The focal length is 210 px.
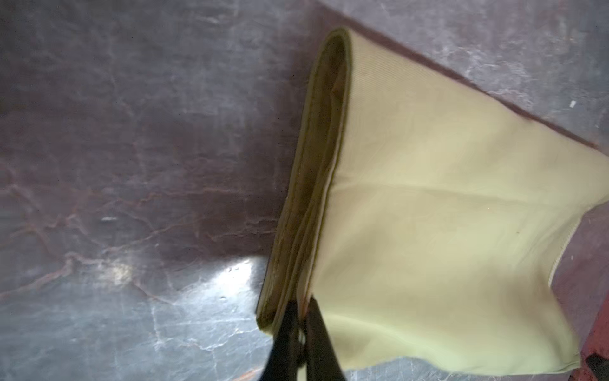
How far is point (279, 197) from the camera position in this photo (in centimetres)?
11.6

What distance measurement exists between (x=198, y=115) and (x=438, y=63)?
0.148 meters

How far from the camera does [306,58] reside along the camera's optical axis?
10.6 cm

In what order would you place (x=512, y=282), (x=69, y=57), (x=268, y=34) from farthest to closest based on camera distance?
(x=512, y=282), (x=268, y=34), (x=69, y=57)

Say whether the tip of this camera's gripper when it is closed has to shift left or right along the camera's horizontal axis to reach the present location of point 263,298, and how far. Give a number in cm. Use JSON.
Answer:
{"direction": "left", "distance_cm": 2.1}

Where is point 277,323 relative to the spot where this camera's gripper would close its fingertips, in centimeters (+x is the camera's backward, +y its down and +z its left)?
(-2.3, 1.8, 1.3)

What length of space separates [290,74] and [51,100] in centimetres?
9.0

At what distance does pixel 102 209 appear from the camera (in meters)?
0.087

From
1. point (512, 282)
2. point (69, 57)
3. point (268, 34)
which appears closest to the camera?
point (69, 57)

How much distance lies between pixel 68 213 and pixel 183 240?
0.041 meters

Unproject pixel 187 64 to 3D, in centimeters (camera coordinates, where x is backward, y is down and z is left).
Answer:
(-8.8, -4.8, 4.7)

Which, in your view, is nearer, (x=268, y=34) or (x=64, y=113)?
(x=64, y=113)

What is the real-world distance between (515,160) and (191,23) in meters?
0.242

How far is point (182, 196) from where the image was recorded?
97 mm

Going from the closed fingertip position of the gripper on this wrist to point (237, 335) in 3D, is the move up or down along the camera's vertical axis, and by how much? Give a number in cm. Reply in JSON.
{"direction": "down", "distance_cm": 2.8}

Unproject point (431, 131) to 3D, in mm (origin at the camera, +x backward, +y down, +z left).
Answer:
(-130, -33, -78)

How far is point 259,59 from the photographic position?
0.322 ft

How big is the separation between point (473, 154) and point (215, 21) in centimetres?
17.5

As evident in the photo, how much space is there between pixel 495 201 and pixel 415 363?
0.151 meters

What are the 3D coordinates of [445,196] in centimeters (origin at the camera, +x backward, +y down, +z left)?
(-13.7, 0.4, -9.2)

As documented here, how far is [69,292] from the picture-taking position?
3.48 inches

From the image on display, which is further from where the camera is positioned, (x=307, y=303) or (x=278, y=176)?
(x=278, y=176)

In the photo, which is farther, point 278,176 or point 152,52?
point 278,176

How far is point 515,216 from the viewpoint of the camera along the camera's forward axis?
0.180 metres

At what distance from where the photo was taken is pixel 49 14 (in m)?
0.071

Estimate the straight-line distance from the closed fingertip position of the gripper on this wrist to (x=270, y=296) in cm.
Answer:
3.0

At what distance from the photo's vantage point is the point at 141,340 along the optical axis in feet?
0.339
